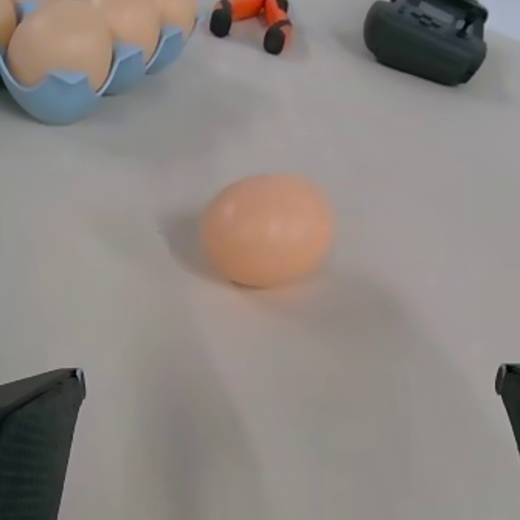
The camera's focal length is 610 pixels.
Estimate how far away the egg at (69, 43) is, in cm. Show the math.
Actual size ≈ 4.5 cm
Edges: (12, 41), (113, 45)
Size in pixels = √((113 − 12)² + (45 − 41)²) = 101 px
Distance = focal length × actual size ÷ size in pixels = 610 × 4.5 ÷ 101 = 27.2 cm
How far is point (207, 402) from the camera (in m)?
0.197
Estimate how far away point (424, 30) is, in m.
0.482
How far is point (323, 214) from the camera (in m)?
0.239
